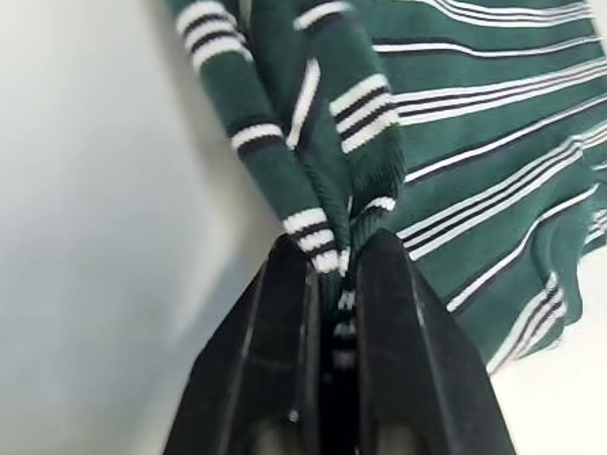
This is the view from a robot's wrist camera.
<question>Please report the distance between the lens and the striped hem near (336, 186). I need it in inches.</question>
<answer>3.4</answer>
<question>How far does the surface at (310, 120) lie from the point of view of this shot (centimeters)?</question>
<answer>9.0</answer>
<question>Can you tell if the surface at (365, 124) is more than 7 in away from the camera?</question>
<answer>No</answer>
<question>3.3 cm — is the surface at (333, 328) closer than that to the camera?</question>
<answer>No</answer>
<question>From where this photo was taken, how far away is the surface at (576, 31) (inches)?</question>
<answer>11.2</answer>
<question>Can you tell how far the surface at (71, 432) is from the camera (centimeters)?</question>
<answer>7.7</answer>
